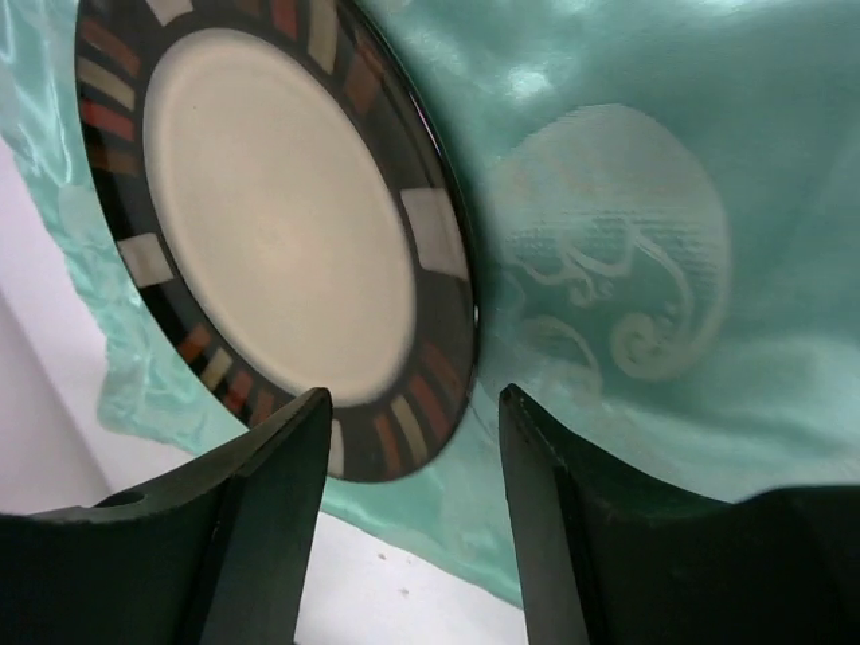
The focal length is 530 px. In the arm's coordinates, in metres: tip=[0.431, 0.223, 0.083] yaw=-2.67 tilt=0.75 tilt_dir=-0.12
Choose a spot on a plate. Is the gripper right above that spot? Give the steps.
Plate: at (282, 200)
Going straight down, the gripper lands at: (467, 356)
Error right in the image ≈ -0.097 m
Error up in the image ≈ 0.034 m
Image right, in the arm's axes = (cos(yaw), sin(yaw)) = (cos(-2.67), sin(-2.67)) = (-0.891, -0.454)
Image up, in the arm's axes = (-sin(yaw), cos(yaw)) = (0.454, -0.891)
Move = error right × image right + error up × image up = -0.097 × (-0.891, -0.454) + 0.034 × (0.454, -0.891) = (0.102, 0.014) m
New position = tip + move = (0.431, 0.223) + (0.102, 0.014) = (0.533, 0.237) m
Distance to move = √(0.102² + 0.014²) = 0.103 m
Lined up (within 0.02 m)? 0.103 ≥ 0.02, so no
